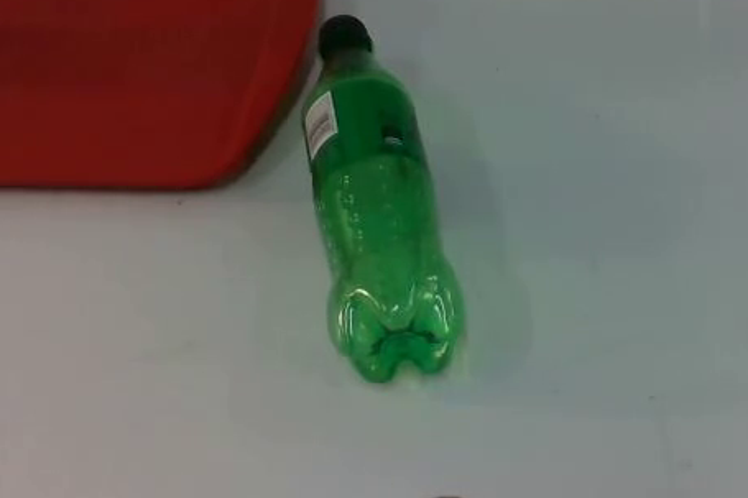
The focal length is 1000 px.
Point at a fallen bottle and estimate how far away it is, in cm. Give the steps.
Pixel: (374, 207)
Edges: (314, 205), (433, 189)
Size in the image = √((433 - 314)² + (205 - 189)²) = 120 px
True size ≈ 6.0 cm
Depth = focal length × true size / size in the image = 1000 × 6.0 / 120 = 50.0 cm
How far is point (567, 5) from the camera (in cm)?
66.7
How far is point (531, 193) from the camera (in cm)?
55.5
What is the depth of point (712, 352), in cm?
48.5
